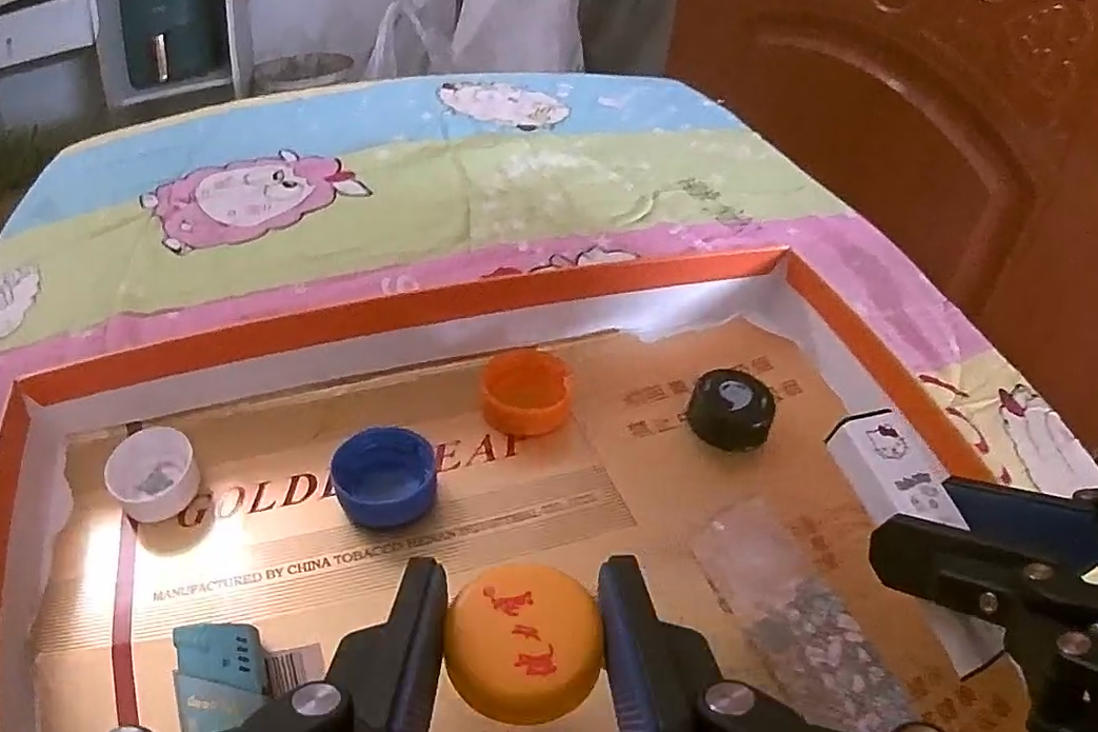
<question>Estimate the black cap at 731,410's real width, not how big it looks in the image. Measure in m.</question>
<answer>0.029m</answer>
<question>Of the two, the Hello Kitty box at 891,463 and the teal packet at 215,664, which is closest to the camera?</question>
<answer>the teal packet</answer>
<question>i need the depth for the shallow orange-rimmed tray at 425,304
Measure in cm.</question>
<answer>21.0cm</answer>
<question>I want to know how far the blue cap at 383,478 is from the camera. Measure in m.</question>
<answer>0.182m</answer>
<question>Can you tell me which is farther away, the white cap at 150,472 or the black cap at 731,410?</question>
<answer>the black cap</answer>
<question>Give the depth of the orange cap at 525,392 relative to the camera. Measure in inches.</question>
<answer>8.5in</answer>
